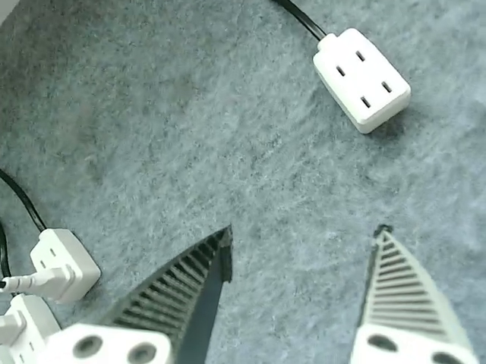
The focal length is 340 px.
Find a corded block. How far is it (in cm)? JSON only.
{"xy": [368, 89], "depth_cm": 17.3}
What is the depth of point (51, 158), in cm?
28.3
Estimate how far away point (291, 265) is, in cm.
19.4
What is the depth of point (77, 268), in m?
0.230
